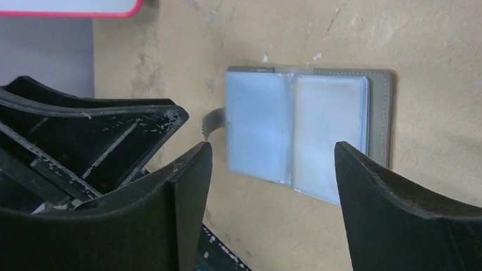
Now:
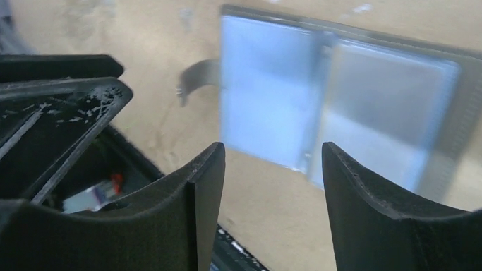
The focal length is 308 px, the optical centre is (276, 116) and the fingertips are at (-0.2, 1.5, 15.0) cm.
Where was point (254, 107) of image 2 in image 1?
[250, 135]
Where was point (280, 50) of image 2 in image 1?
[262, 90]
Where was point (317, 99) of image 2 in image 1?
[290, 124]
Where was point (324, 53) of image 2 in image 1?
[290, 89]
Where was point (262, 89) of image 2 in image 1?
[254, 120]
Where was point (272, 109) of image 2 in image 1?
[262, 136]
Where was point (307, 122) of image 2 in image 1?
[286, 143]
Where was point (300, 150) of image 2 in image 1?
[285, 168]
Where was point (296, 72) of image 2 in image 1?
[275, 105]
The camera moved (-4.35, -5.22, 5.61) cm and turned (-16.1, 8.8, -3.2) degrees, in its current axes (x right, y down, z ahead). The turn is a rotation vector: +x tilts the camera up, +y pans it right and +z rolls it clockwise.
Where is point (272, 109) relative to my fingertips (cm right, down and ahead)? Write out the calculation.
Match in image 1: (262, 136)
Lens distortion: small
Without the rotation = (262, 136) rotated by (16.1, -8.8, 3.2) degrees = (214, 46)
Parallax in y = 46 − 109 = -63 px
Pixels from centre = 46 − 116 = -70 px
Depth = (focal length × move down − pixels from centre × move ahead) ÷ parallax = (308 × (-5.22) − (-70) × 5.61) ÷ (-63) = (-1607.76 − (-392.7)) ÷ (-63) = -1215.06 ÷ (-63) = 19.3 cm
Right of the camera = (x − centre x) × depth ÷ focal length = (272 − 276) × 19.3 ÷ 308 = -0.3 cm
Down from the camera = (y − centre y) × depth ÷ focal length = (109 − 116) × 19.3 ÷ 308 = -0.4 cm
Offset = (right, down, depth) − fingertips = (-0.3, -0.4, 19.3) − (-0.2, 1.5, 15.0) = (-0.1, -1.9, 4.3) cm
Between the fingers? no
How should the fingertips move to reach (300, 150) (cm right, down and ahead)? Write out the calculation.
Match in image 1: (285, 168)
Lens distortion: small
Without the rotation = (285, 168) rotated by (16.1, -8.8, 3.2) degrees = (237, 80)
Parallax in y = 80 − 150 = -70 px
Pixels from centre = 80 − 116 = -36 px
Depth = (focal length × move down − pixels from centre × move ahead) ÷ parallax = (308 × (-5.22) − (-36) × 5.61) ÷ (-70) = (-1607.76 − (-201.96)) ÷ (-70) = -1405.8 ÷ (-70) = 20.1 cm
Right of the camera = (x − centre x) × depth ÷ focal length = (300 − 276) × 20.1 ÷ 308 = 1.6 cm
Down from the camera = (y − centre y) × depth ÷ focal length = (150 − 116) × 20.1 ÷ 308 = 2.2 cm
Offset = (right, down, depth) − fingertips = (1.6, 2.2, 20.1) − (-0.2, 1.5, 15.0) = (1.8, 0.7, 5.1) cm
Between the fingers? no
